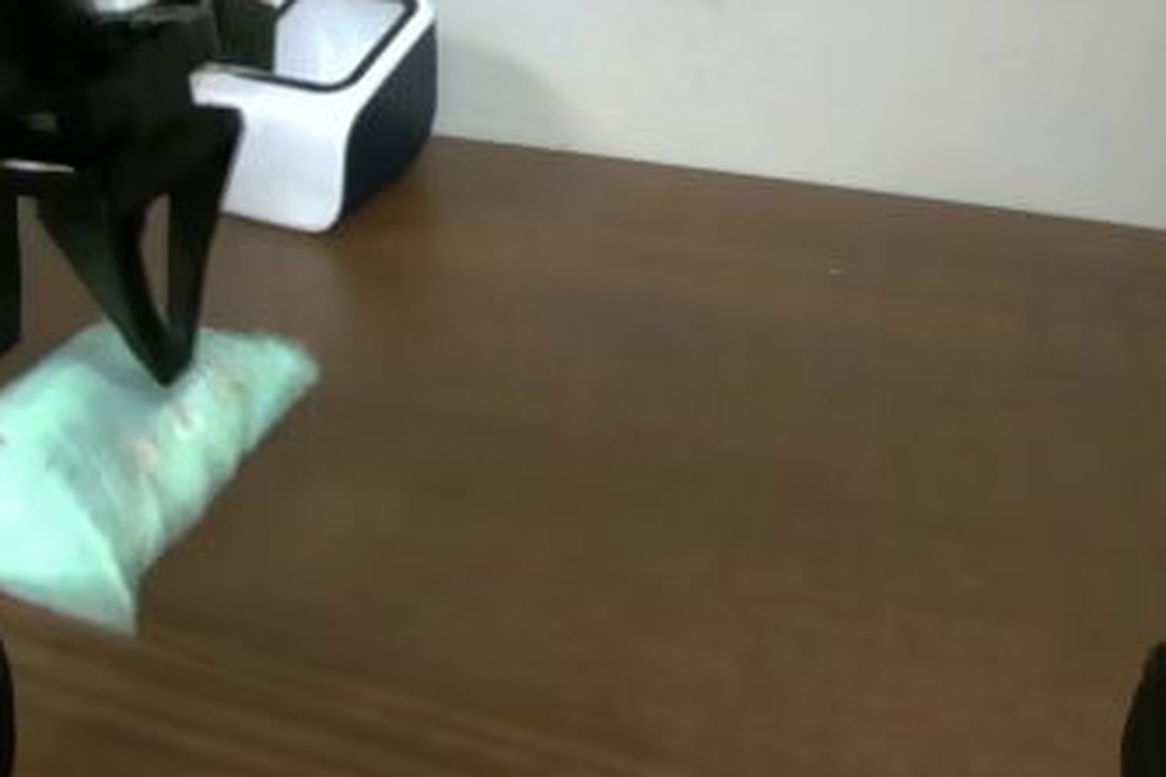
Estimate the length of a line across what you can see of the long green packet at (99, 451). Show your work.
Physical span ≈ 6.8 cm
Opposite edges: (9, 386), (193, 520)
Span in pixels = √((193 − 9)² + (520 − 386)²) = 228 px
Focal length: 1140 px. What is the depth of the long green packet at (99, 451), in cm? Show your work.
Distance from the camera = focal length × physical span / span in pixels = 1140 × 6.8 / 228 = 34.0 cm
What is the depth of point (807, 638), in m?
0.333
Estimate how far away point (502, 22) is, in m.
0.621
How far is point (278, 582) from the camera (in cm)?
34.4
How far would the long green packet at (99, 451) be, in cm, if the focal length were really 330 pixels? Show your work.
Distance from the camera = focal length × physical span / span in pixels = 330 × 6.8 / 228 = 9.8 cm
